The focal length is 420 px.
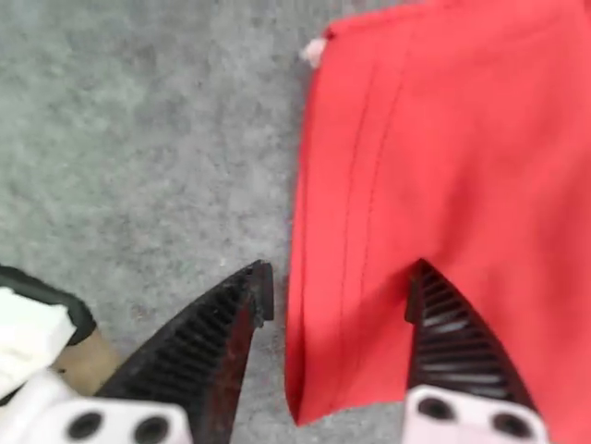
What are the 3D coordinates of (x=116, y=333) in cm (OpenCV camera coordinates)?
(-5.2, 3.5, 12.7)

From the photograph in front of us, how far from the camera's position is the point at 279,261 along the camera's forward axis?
0.385 ft

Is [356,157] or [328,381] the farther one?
[328,381]

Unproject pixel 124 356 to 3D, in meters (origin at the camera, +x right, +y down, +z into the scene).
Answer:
(-0.052, 0.044, 0.132)

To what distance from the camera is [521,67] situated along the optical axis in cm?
9.8

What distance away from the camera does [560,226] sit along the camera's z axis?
112 millimetres

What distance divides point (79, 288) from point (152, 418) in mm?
62

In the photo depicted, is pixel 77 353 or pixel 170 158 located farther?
pixel 77 353

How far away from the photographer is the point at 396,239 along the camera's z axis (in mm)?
114

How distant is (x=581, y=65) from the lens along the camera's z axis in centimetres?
9.6

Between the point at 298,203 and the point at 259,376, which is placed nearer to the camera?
the point at 298,203

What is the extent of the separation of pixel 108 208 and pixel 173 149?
0.024 metres

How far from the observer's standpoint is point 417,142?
104 mm

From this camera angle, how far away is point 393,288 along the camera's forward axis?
12.0cm

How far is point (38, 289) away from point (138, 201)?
41mm

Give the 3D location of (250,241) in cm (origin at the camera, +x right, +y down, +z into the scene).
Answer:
(-1.1, 0.7, 11.4)

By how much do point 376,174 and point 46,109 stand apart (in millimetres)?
80

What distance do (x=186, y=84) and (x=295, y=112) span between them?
0.025 meters

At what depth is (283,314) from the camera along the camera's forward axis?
126mm

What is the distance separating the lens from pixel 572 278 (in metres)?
0.116
